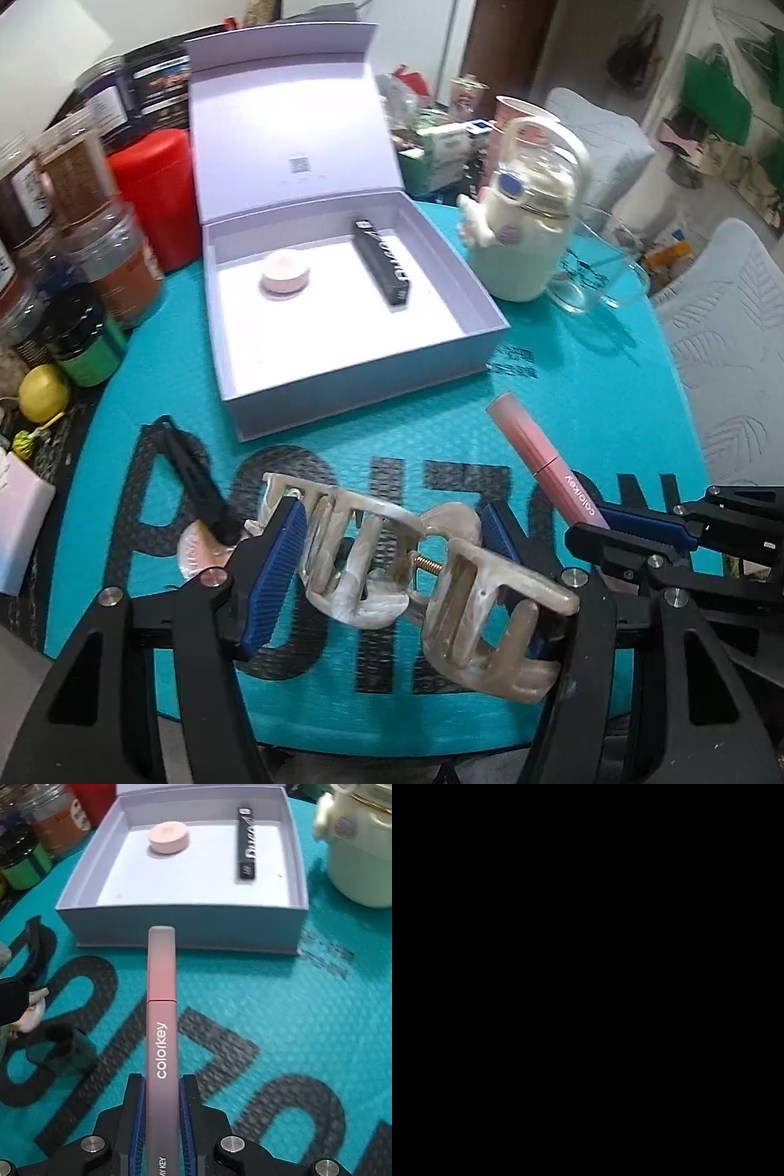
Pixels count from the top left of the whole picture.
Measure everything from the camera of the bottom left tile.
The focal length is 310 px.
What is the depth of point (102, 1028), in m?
0.268
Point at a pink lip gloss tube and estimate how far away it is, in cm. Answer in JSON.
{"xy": [162, 1040], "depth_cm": 12.3}
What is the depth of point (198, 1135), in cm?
8.4
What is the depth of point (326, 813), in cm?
21.2
